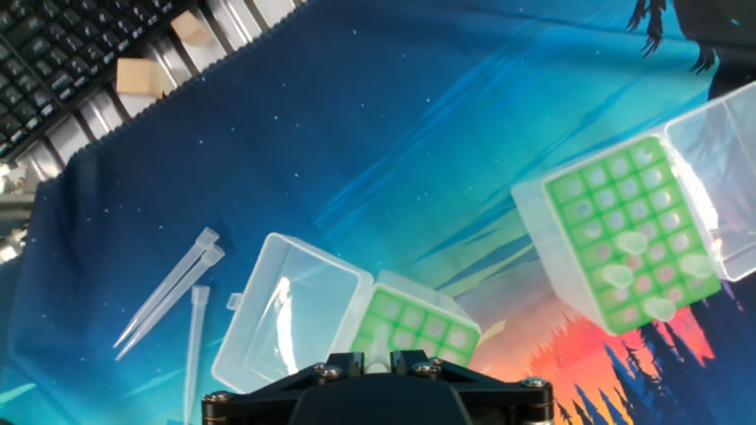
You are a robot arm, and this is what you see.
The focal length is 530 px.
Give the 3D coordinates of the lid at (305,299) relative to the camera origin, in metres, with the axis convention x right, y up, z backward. (-0.076, -0.077, -0.522)
